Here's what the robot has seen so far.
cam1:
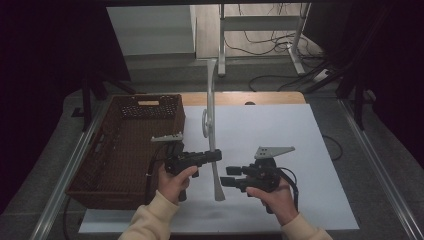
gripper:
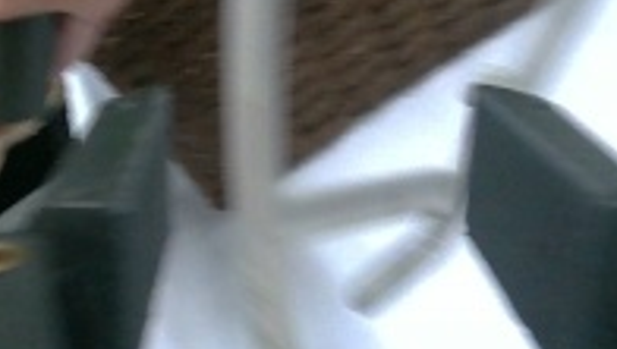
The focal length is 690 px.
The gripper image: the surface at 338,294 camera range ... 28 cm
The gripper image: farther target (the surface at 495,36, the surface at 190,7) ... the surface at 495,36
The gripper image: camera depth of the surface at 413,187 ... 29 cm
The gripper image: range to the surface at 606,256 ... 7 cm
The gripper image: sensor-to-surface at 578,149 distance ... 8 cm
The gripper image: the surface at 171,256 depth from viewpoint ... 33 cm
